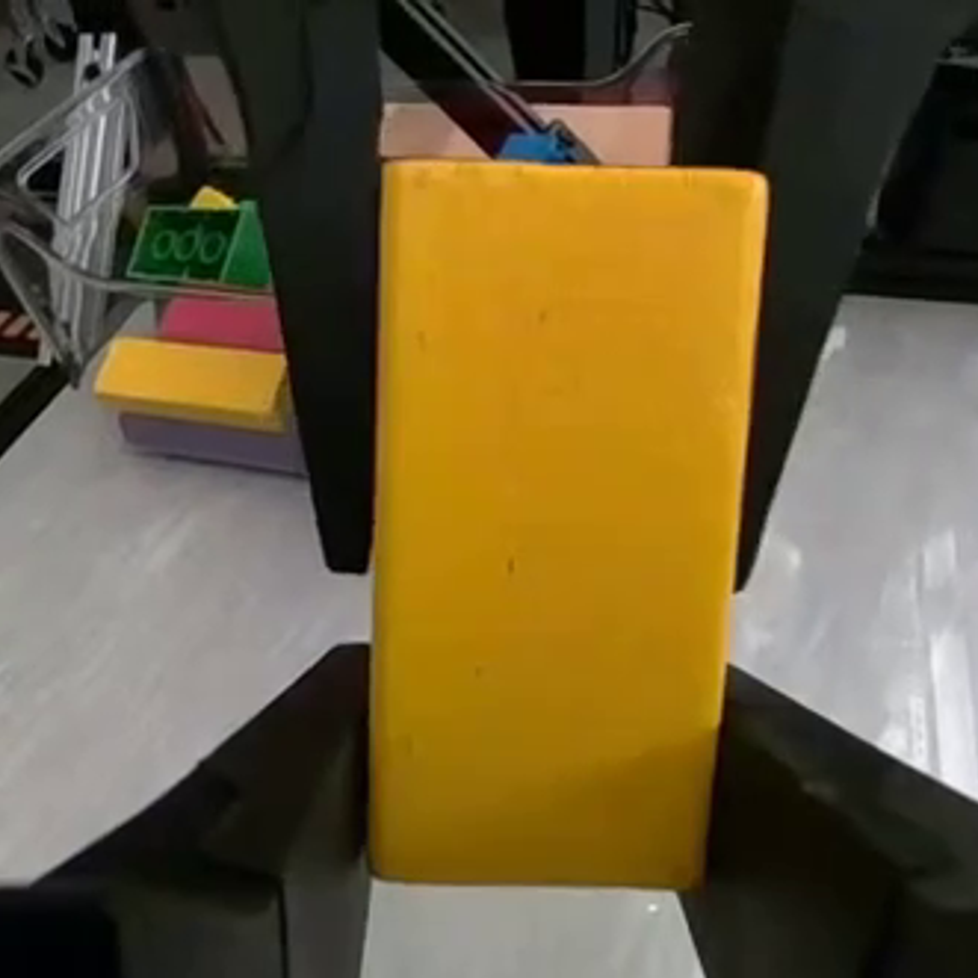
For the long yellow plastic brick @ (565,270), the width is 2.9 cm.
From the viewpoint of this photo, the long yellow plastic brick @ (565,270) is 7.3 cm away.
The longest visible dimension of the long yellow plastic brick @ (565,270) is 5.9 cm.
